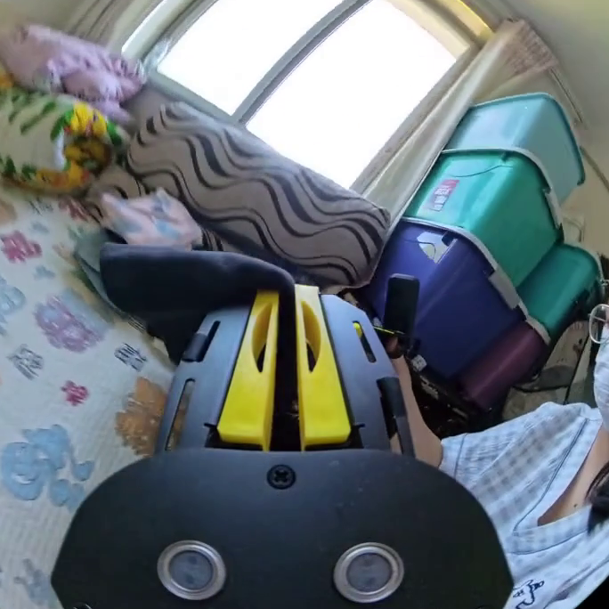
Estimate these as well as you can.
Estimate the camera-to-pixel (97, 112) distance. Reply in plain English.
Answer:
45.8 cm.
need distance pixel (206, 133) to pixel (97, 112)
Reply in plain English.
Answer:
My estimate is 38.7 cm.
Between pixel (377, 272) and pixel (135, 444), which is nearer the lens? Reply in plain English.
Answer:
Pixel (135, 444) is nearer the lens.
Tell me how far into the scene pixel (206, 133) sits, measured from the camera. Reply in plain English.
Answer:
Roughly 65.3 cm from the viewpoint.
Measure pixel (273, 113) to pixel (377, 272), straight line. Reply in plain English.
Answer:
About 88.4 cm.
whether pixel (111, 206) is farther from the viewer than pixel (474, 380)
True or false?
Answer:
false
